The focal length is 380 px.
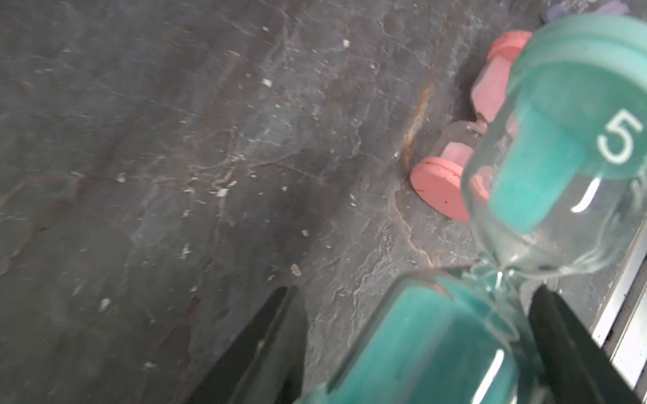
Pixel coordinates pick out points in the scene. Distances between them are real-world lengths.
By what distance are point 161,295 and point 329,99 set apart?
140 mm

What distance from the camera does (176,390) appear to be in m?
0.195

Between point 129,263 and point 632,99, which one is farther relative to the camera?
point 129,263

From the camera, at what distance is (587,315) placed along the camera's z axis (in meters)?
0.203

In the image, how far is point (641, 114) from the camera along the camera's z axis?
0.064 meters

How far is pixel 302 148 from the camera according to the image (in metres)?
0.232

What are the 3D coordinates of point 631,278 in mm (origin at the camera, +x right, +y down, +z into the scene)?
(199, 46, 211)

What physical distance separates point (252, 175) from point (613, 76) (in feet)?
0.622

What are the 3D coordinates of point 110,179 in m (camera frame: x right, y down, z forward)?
(-0.116, -0.011, 0.237)

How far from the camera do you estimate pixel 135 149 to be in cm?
23.3

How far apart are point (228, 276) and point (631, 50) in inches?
7.96

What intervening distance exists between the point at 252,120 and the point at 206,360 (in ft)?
0.414

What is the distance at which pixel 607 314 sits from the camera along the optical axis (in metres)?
0.204

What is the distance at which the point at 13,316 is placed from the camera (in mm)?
207

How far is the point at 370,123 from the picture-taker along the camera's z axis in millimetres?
235

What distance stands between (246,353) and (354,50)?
21.0cm

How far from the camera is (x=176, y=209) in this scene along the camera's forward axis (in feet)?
0.753

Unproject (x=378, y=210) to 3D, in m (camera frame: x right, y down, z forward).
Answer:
(0.034, 0.004, 0.223)

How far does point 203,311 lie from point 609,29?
20.7 centimetres

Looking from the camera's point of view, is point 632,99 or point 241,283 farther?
point 241,283
